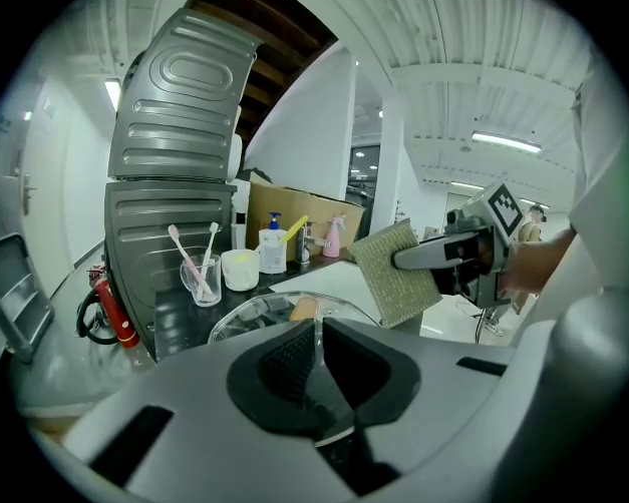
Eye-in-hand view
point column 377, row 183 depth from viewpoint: 67.3 inches
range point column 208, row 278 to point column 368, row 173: 233.3 inches
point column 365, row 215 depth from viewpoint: 74.5 inches
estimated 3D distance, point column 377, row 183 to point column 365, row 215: 17.3 inches
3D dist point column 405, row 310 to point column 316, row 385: 6.2 inches
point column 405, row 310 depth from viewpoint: 7.1 inches
